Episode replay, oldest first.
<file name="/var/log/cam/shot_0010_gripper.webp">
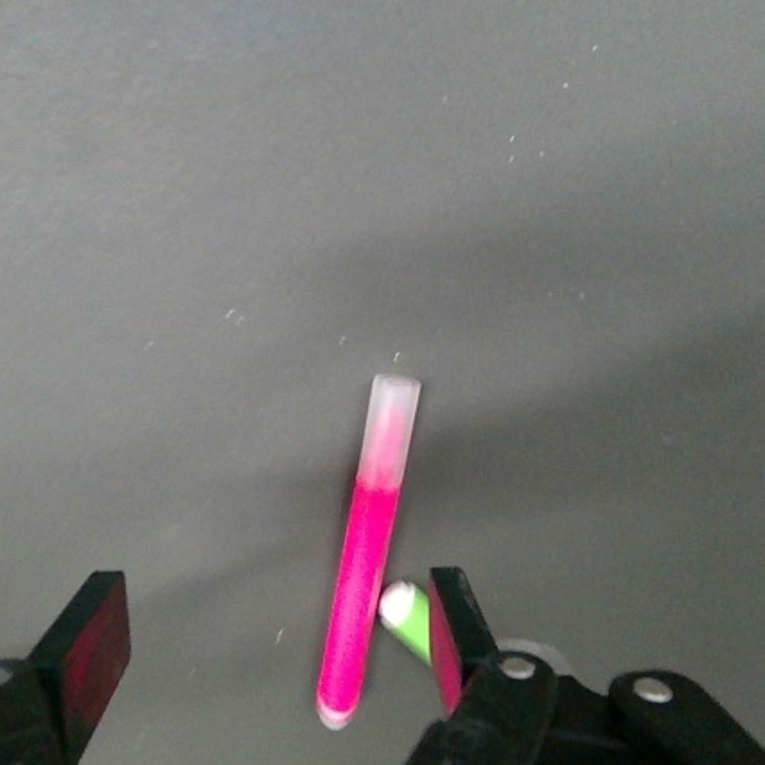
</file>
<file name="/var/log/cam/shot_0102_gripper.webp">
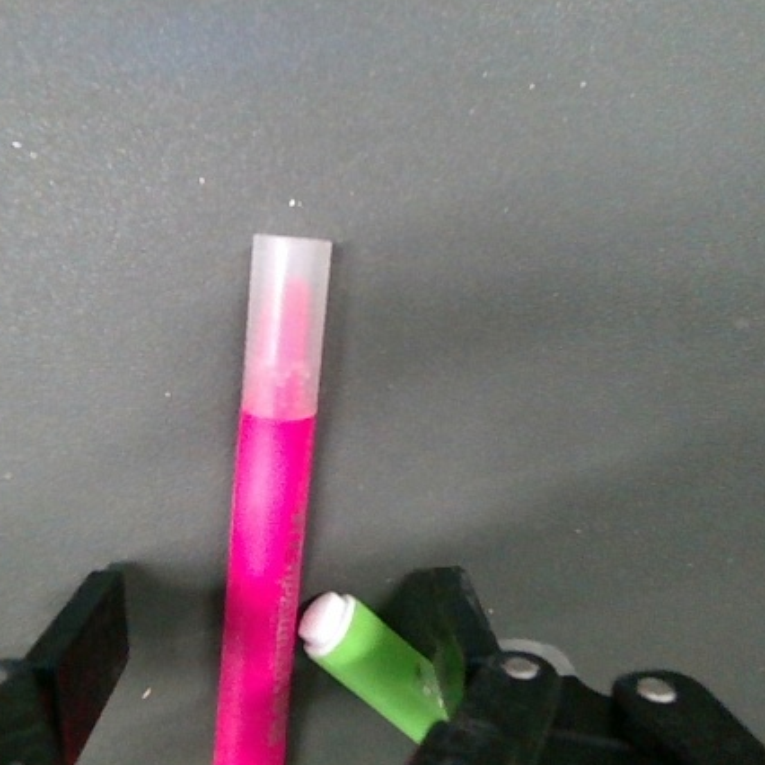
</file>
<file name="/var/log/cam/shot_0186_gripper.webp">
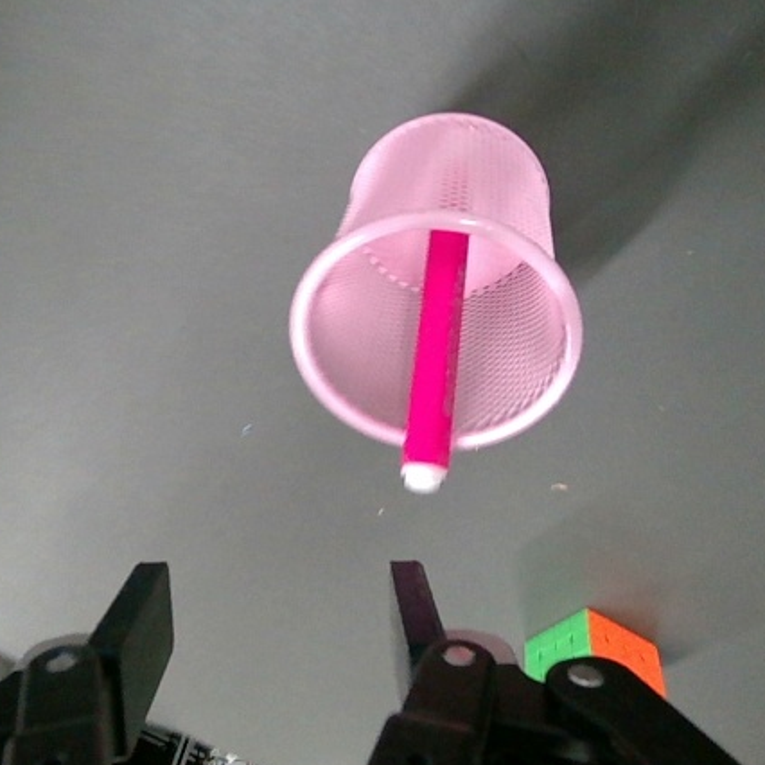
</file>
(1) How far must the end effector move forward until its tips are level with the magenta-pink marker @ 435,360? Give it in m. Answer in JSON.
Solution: {"value_m": 0.075}
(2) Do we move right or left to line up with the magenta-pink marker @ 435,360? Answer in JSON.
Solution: {"value": "right"}
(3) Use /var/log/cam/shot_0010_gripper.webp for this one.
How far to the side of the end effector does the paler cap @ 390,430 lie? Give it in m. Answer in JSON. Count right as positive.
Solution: {"right_m": 0.032}
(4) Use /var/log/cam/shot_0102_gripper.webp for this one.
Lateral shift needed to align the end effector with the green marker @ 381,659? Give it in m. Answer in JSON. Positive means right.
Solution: {"right_m": 0.023}
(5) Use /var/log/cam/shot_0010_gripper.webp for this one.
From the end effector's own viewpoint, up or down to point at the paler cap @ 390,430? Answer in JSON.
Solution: {"value": "up"}
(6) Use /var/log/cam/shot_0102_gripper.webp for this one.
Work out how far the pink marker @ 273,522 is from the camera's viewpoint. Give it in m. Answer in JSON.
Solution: {"value_m": 0.140}
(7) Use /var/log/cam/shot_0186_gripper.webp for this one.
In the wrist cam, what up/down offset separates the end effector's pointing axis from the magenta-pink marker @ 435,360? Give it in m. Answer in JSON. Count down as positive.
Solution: {"down_m": -0.058}
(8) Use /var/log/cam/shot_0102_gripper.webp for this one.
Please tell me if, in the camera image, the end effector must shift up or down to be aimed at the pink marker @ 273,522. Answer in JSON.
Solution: {"value": "up"}
